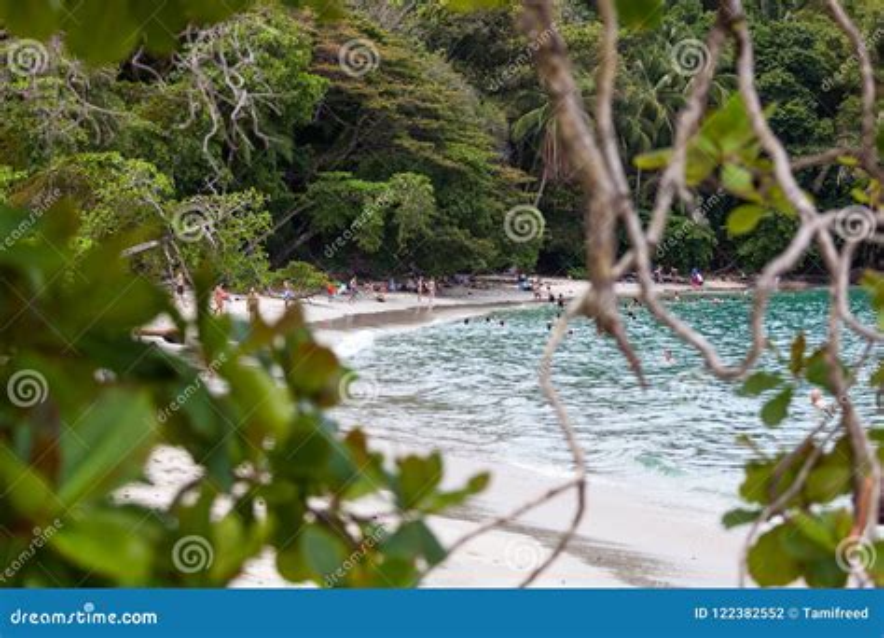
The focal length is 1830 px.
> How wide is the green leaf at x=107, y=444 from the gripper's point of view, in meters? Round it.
about 0.08 meters
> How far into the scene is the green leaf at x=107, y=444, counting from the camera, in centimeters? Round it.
about 161 centimeters
